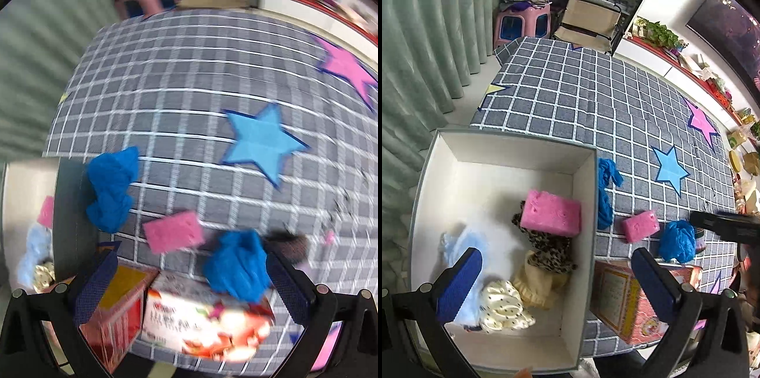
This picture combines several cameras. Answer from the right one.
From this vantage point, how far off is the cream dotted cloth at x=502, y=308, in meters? 0.160 m
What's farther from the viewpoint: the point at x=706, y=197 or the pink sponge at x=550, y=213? the point at x=706, y=197
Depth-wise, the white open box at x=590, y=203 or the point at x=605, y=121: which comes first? the white open box at x=590, y=203
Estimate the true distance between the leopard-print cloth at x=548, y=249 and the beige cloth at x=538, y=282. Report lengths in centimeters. 4.6 cm
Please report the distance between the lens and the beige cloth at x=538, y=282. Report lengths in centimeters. 20.4 cm
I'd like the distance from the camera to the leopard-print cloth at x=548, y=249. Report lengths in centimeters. 22.6 cm
